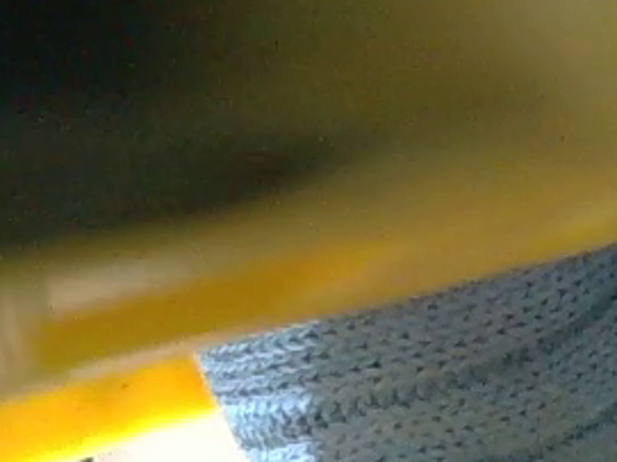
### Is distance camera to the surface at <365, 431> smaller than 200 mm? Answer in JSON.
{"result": true}

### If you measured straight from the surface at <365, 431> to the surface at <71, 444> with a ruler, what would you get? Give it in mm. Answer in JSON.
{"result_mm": 58}

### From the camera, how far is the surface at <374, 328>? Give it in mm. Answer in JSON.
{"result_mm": 79}

